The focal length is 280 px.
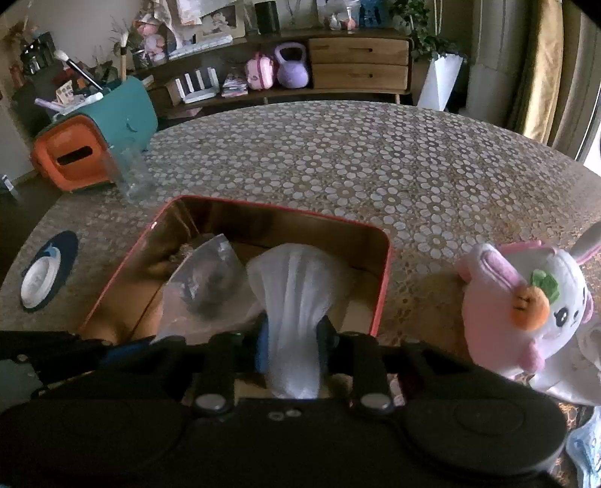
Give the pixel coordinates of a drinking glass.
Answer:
[132,176]

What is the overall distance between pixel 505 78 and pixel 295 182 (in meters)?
1.51

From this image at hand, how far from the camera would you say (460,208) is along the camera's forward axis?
26.1cm

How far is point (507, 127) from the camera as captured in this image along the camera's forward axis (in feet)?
3.61

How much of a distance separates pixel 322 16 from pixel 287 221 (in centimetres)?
158.6

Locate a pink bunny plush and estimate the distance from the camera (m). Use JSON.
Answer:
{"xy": [526, 304], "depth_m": 0.106}

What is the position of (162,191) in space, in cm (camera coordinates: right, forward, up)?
(-18.1, 34.3, 8.8)

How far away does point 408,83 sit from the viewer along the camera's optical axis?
46.63 inches

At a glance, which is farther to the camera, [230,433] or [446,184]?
[446,184]

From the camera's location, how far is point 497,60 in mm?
871

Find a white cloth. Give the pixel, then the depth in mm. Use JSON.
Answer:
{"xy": [297, 285], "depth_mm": 148}

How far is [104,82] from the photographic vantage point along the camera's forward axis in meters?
0.32

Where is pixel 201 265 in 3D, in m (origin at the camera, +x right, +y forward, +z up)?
(-0.070, 0.199, -0.007)

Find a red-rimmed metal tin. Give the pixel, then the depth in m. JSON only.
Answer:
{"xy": [383, 278], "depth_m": 0.152}

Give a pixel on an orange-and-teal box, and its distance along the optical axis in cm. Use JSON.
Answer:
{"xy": [94, 146], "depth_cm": 30.4}

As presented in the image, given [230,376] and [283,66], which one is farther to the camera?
[283,66]

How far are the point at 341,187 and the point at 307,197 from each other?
4.1 cm

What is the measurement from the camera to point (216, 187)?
0.33 meters

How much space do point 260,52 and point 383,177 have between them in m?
1.43

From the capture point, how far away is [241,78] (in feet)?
4.39

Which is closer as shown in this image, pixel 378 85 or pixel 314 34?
pixel 314 34

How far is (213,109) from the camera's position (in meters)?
1.55
